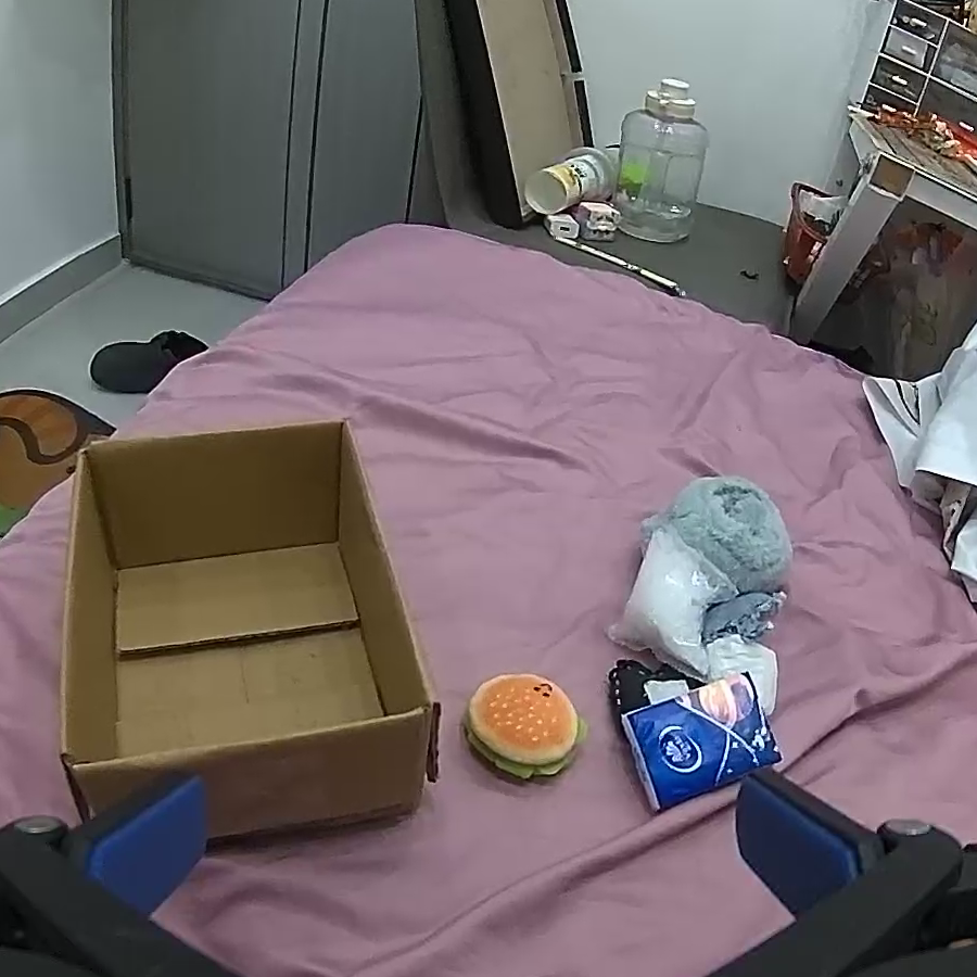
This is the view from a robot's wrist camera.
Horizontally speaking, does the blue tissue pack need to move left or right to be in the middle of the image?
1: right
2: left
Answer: 2
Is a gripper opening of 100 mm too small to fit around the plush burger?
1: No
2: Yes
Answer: 1
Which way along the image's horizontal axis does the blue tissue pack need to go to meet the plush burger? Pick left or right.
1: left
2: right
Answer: 1
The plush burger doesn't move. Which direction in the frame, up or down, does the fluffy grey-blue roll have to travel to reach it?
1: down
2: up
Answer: 1
